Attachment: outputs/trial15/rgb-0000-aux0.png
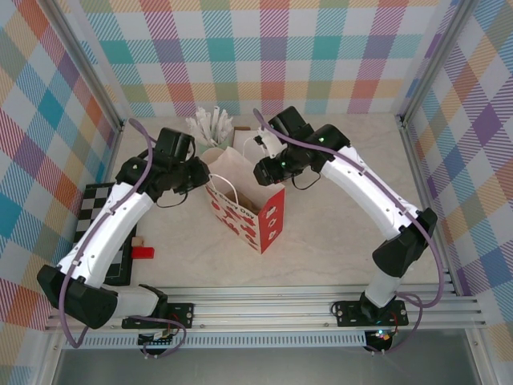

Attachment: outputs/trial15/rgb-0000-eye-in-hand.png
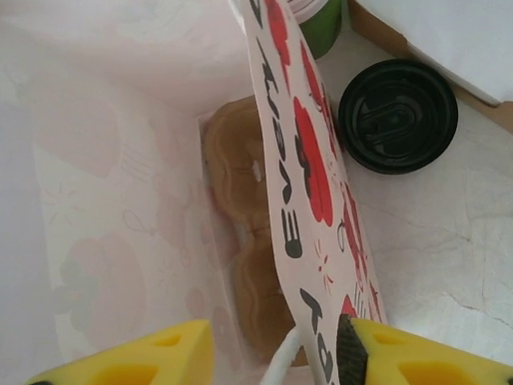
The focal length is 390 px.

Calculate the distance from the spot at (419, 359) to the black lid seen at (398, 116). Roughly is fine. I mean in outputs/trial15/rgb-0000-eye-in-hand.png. Around 27 cm
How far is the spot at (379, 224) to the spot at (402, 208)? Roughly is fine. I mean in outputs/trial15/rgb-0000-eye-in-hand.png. Around 2 cm
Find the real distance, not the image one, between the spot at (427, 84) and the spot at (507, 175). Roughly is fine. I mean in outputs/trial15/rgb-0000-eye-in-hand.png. Around 10 cm
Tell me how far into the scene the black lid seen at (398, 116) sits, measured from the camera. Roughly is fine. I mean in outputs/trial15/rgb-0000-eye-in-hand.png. Around 31 cm
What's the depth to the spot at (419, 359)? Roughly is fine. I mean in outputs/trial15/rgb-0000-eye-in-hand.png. Around 7 cm
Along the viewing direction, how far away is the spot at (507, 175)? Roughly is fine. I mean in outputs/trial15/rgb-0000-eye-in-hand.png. Around 30 cm
